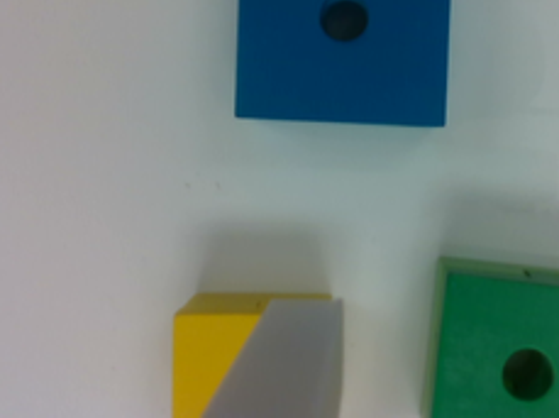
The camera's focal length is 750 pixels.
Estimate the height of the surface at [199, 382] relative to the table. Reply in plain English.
Relative to the table, the height of the surface at [199, 382] is 2.9 cm.
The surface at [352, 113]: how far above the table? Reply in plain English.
The surface at [352, 113] is 2.7 cm above the table.
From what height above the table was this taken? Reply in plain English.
The lens's height over the table is 26.7 cm.
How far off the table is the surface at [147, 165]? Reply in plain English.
Measured up from the table, the surface at [147, 165] is at 0.0 cm.
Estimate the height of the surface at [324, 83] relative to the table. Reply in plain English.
The surface at [324, 83] is 2.7 cm above the table.
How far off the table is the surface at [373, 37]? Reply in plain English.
Measured up from the table, the surface at [373, 37] is at 2.7 cm.
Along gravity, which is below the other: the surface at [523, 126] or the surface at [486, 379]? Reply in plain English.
The one that's lower is the surface at [523, 126].
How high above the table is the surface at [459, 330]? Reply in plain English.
Relative to the table, the height of the surface at [459, 330] is 2.8 cm.
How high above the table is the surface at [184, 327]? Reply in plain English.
The surface at [184, 327] is 2.9 cm above the table.
